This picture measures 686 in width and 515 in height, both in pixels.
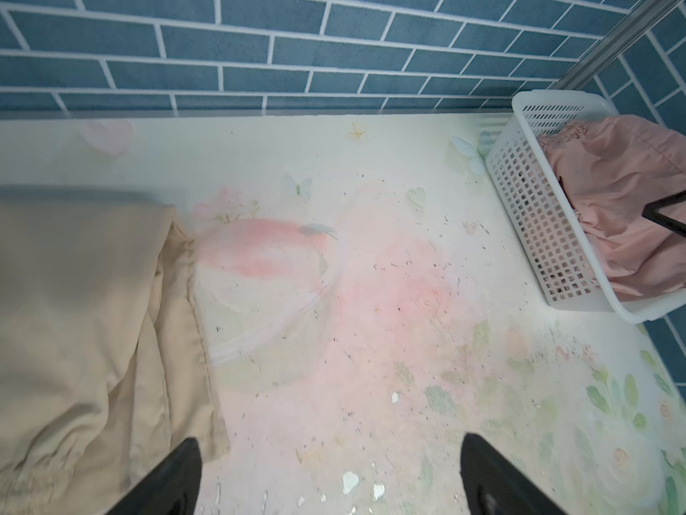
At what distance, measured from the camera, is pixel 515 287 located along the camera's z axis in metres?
0.494

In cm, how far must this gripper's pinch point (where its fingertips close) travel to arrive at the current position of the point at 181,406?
25.4

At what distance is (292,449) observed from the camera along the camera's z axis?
0.963 feet

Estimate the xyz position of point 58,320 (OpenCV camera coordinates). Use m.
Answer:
(-0.273, 0.056, 0.261)

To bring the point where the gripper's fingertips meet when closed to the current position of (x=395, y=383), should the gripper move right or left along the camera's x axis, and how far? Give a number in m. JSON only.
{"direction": "right", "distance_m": 0.071}

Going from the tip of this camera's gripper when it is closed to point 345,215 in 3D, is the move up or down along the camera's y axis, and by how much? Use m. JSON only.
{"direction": "up", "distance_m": 0.112}

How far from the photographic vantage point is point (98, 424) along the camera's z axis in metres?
0.245

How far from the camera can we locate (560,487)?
394 mm

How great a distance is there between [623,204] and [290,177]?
523mm

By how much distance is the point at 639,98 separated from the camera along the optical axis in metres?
0.586

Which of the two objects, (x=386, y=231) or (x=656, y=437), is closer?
(x=386, y=231)

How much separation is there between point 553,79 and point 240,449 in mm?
849

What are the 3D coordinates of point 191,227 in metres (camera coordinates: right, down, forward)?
(-0.182, -0.032, 0.339)

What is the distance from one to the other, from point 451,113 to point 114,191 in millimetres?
578

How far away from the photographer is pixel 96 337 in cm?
26.7

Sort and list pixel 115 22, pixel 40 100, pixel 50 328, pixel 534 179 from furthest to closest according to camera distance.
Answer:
pixel 534 179 → pixel 40 100 → pixel 115 22 → pixel 50 328

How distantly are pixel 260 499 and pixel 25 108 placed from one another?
472 millimetres

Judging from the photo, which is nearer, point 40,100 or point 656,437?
point 40,100

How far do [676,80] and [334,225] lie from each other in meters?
0.644

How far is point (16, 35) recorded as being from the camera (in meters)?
0.272

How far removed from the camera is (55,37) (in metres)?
0.284

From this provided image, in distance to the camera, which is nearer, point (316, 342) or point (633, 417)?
point (316, 342)

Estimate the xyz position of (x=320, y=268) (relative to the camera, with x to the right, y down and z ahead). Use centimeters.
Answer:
(-3.1, 1.5, 37.9)

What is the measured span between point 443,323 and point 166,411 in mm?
354

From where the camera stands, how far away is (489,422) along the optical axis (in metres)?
0.388

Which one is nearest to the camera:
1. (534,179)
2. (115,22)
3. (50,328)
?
(50,328)

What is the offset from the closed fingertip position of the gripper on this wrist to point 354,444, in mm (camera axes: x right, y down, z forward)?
(18, 142, 227)
